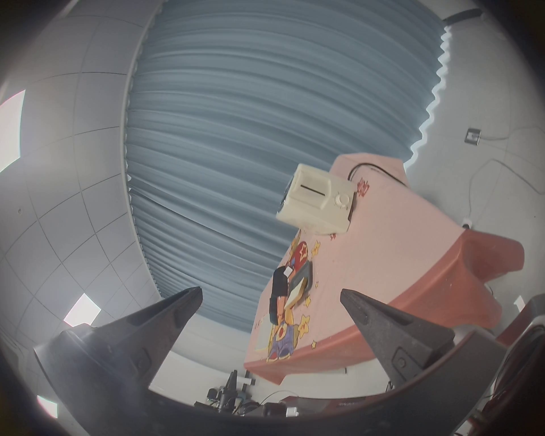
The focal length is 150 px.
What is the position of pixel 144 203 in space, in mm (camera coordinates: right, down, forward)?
(-1671, -189, 1537)

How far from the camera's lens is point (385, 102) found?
0.755 meters

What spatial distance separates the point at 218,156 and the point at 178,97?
2.251 feet

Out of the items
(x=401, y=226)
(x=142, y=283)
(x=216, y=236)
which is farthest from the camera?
(x=142, y=283)

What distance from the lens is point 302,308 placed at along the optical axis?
0.371 metres

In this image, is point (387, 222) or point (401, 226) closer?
point (401, 226)

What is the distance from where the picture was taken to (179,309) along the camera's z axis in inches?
2.61

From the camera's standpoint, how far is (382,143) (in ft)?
2.994

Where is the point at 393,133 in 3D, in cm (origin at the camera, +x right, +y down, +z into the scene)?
(95.6, -66.7, 85.0)

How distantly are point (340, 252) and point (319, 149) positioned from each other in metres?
0.953

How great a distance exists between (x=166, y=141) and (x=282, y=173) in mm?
1166

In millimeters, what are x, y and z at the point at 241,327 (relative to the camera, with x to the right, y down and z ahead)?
(-718, 2599, 2936)

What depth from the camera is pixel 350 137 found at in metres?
0.945

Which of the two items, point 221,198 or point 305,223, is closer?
point 305,223

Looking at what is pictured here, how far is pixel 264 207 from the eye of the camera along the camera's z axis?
1325 mm

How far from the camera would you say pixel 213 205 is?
1.391 meters

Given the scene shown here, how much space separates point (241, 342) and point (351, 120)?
434.3cm

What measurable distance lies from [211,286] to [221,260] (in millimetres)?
759

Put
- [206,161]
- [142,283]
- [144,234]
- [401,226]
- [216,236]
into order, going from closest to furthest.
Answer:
1. [401,226]
2. [206,161]
3. [216,236]
4. [144,234]
5. [142,283]

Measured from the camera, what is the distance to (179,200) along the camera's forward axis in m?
1.427

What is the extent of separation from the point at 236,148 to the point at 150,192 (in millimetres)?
1235

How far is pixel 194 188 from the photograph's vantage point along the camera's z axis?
4.365ft

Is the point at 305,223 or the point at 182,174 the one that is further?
the point at 182,174
